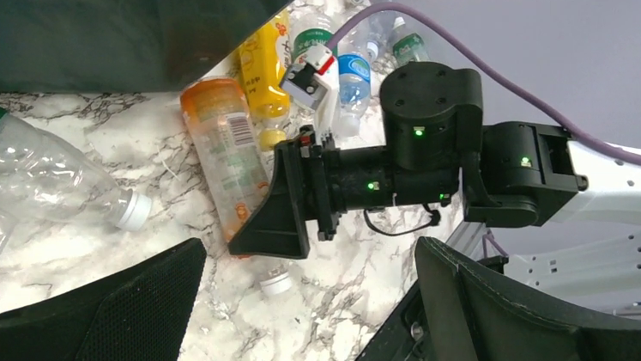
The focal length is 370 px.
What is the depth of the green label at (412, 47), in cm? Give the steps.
Real size ≈ 6.2 cm
Edge pixels: (393, 52), (423, 45)
Apparent size = √((423 - 393)² + (52 - 45)²) = 31 px
Depth = focal length · real size / apparent size = 370 · 6.2 / 31 = 74.0 cm
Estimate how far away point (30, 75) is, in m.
0.273
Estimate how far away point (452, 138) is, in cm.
26.9
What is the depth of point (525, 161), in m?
0.278
